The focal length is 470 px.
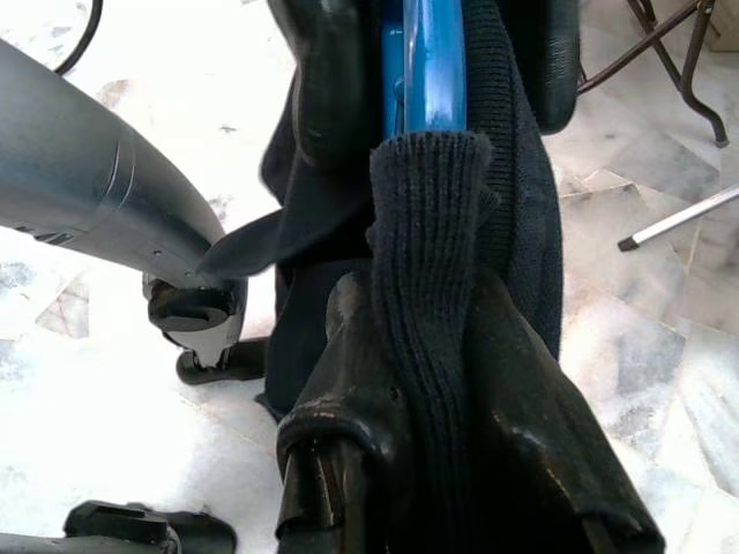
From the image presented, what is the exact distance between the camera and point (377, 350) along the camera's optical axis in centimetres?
6.3

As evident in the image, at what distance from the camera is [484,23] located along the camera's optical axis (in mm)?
102

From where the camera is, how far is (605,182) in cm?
108.3

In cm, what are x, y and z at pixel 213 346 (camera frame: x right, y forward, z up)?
(-18.2, 54.1, -8.8)

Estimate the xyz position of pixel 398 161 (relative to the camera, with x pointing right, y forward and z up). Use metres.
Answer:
(0.004, 0.062, 0.015)

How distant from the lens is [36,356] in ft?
2.568

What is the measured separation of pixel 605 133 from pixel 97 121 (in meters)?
1.201

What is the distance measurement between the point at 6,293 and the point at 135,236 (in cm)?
73.5

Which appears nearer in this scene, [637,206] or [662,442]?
[662,442]

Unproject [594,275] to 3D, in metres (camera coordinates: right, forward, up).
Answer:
(0.465, 0.960, -0.008)

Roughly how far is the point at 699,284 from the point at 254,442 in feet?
3.052

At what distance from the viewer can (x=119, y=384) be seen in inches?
30.09

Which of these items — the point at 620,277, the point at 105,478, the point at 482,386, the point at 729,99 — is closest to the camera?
the point at 482,386

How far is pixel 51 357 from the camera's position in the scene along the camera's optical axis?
30.84 inches

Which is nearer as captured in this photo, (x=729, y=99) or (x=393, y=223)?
(x=393, y=223)

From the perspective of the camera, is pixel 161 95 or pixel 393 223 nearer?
pixel 393 223

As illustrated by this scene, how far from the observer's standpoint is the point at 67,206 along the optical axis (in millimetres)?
270

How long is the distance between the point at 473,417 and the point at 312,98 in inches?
3.13

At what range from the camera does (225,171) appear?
92.3cm

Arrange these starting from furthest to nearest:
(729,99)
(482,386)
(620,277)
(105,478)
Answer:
(729,99) → (620,277) → (105,478) → (482,386)

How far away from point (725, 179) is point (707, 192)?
0.248 feet

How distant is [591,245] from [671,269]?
16.9 cm

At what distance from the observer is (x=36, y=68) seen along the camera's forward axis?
0.243 metres
